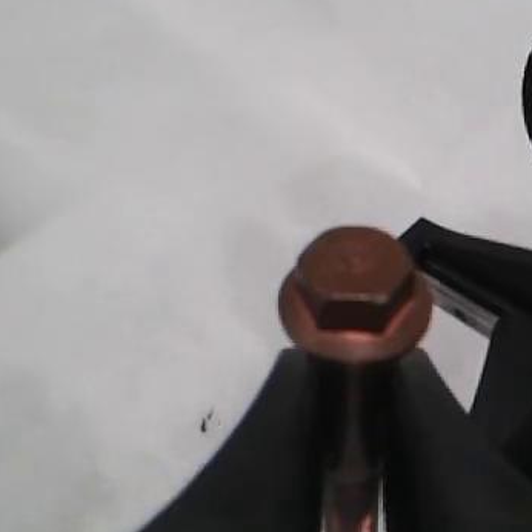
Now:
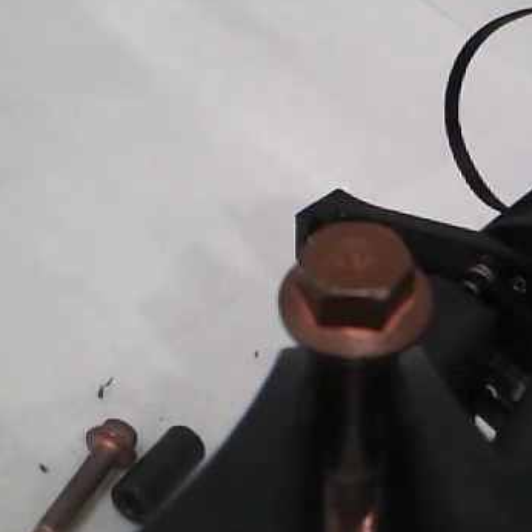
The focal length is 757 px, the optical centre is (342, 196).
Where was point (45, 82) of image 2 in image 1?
[88, 80]
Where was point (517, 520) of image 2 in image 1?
on the gripper
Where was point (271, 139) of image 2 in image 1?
[324, 113]
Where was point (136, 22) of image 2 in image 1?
out of view
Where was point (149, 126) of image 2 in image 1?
[201, 117]
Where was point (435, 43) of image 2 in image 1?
out of view
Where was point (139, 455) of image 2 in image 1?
hidden
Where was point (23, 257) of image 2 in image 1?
[103, 286]
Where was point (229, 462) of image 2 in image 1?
on the gripper
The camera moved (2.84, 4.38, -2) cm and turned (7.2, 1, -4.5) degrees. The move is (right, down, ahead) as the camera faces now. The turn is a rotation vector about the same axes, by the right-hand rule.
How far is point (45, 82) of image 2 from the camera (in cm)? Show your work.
Match in image 1: (88, 80)
Lens distortion: small
Without the rotation = (88, 80) rotated by (-7.2, -1, 4.5) degrees = (83, 156)
Disparity in y = 156 - 82 = 74 px
Pixels from centre = 156 - 196 = -40 px
Depth = (focal length × move down - pixels from centre × move ahead) / disparity = (757 × 4.38 - (-40) × (-2)) / 74 = (3315.66 - 80) / 74 = 3235.66 / 74 = 43.7 cm
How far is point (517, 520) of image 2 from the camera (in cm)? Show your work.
Match in image 1: it moves with the camera, so can't triangulate
Estimated depth ≈ 7.1 cm
